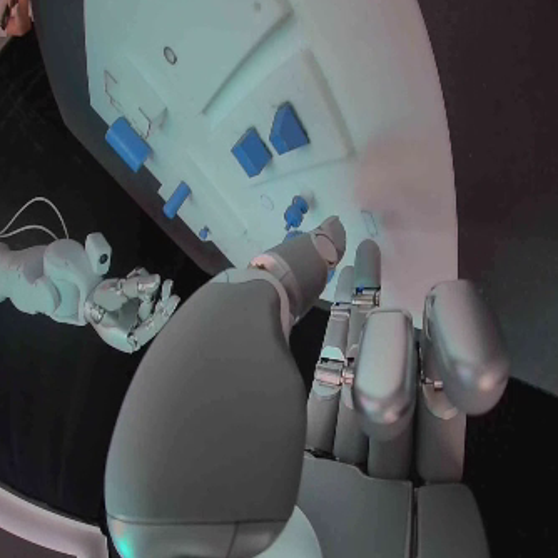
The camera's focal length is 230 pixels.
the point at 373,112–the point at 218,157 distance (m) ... 0.15
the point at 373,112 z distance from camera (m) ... 0.10
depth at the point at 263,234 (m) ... 0.27
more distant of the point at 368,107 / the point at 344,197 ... point at 344,197
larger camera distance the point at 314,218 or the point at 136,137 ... point at 136,137
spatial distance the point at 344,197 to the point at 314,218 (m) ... 0.04
